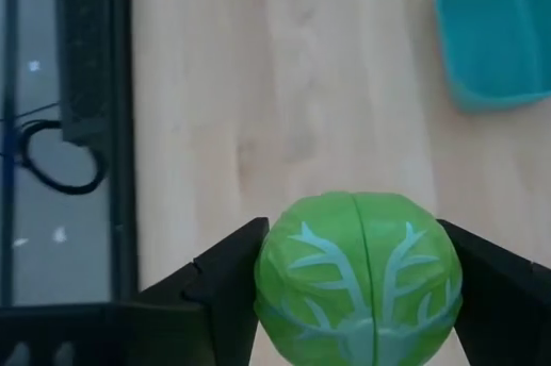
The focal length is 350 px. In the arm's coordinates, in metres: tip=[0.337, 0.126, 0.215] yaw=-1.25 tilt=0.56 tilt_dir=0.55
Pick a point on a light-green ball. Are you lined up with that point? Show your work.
Light-green ball: at (359, 276)
Going straight down, the gripper lands at: (355, 237)
Gap right in the picture: about 0.003 m
Gap up in the picture: about -0.008 m
Picture right, in the arm's axes = (cos(yaw), sin(yaw)) = (cos(-1.25), sin(-1.25)) = (0.315, -0.949)
Picture up, in the arm's axes = (-sin(yaw), cos(yaw)) = (0.949, 0.315)
Move = gap right * picture right + gap up * picture up = 0.003 * (0.315, -0.949) + (-0.008) * (0.949, 0.315) = (-0.007, -0.005) m
Target = tip + move = (0.337, 0.126) + (-0.007, -0.005) = (0.330, 0.121) m
Distance to move = sqrt((-0.007)^2 + (-0.005)^2) = 0.009 m
Lined up (within 0.02 m)? 0.009 < 0.02, so yes
